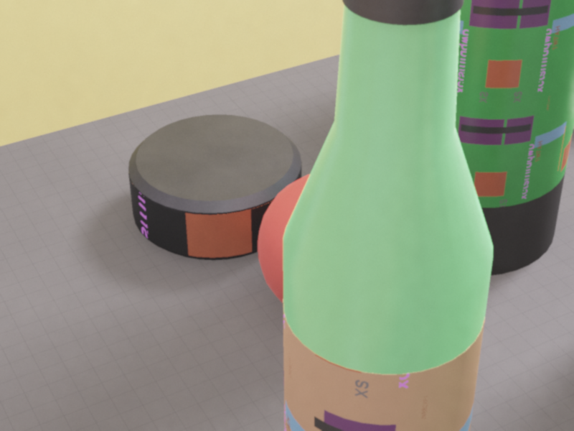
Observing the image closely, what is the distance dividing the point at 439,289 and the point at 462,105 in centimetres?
19.0

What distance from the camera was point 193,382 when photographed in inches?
18.34

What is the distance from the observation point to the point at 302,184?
477mm

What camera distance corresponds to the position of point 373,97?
0.897 ft

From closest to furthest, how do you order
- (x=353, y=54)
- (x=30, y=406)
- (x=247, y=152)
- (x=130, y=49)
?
(x=353, y=54) → (x=30, y=406) → (x=247, y=152) → (x=130, y=49)

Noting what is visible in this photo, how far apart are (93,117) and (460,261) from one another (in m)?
0.658

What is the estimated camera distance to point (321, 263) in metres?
0.298

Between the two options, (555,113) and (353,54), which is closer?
(353,54)

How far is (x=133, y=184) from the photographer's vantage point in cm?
53.1

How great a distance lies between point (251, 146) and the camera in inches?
21.58

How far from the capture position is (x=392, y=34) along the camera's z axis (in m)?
0.263

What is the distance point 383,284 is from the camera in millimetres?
291

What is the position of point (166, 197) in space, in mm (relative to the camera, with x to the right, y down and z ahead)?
(-56, -8, 516)

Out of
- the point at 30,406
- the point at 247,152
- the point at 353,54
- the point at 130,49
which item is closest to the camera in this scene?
the point at 353,54

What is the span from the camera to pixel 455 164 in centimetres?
29.0

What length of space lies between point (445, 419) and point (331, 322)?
5.2cm

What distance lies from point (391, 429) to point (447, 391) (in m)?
0.020

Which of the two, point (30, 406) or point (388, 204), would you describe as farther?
point (30, 406)

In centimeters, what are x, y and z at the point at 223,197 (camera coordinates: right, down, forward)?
(-2.9, -0.8, 51.3)

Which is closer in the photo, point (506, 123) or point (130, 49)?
point (506, 123)

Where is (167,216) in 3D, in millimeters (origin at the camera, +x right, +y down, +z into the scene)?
(-56, 1, 518)

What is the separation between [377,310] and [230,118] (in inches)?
11.48

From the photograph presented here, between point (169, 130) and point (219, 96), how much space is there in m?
0.102
